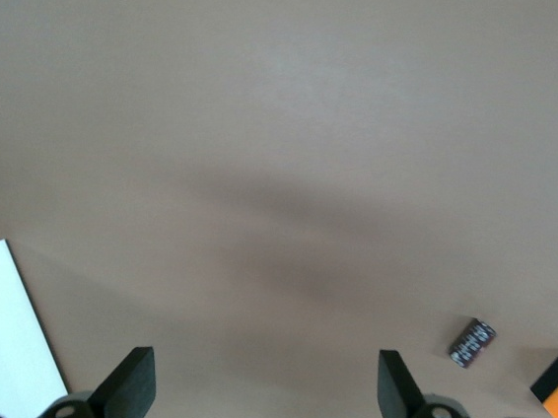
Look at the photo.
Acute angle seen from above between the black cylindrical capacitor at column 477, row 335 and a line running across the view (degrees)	56°
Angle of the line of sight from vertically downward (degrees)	12°
